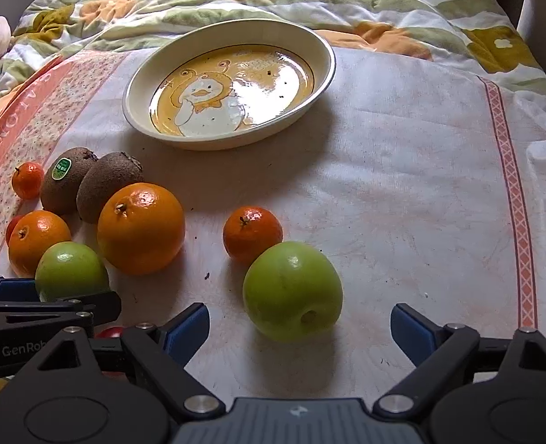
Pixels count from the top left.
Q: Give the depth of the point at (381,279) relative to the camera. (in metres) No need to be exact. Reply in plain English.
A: From the viewpoint of this photo, the point at (381,279) is 0.20 m away.
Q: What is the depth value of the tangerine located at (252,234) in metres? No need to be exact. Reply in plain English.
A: The camera depth at the tangerine located at (252,234) is 0.20 m.
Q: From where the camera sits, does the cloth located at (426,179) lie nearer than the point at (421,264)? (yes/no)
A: no
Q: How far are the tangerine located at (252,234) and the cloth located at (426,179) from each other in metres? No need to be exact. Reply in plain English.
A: Between the tangerine located at (252,234) and the cloth located at (426,179), the distance is 0.14 m.
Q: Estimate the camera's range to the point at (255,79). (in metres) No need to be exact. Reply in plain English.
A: The distance between the camera and the point at (255,79) comes out to 0.31 m.
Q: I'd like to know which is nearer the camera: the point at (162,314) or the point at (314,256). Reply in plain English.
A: Between the point at (162,314) and the point at (314,256), the one more in the foreground is the point at (314,256).
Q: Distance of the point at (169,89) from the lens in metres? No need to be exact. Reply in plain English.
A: In camera coordinates, the point at (169,89) has a depth of 0.32 m.
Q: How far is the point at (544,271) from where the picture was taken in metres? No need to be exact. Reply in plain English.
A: In this image, the depth of the point at (544,271) is roughly 0.18 m.
